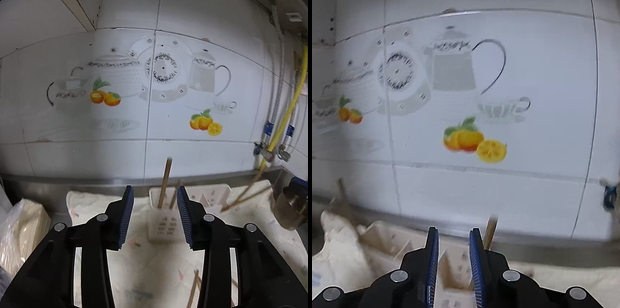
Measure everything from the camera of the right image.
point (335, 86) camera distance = 14.6 inches
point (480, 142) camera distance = 13.2 inches
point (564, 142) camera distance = 11.9 inches
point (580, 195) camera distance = 12.5 inches
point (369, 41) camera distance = 12.9 inches
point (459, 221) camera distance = 15.2 inches
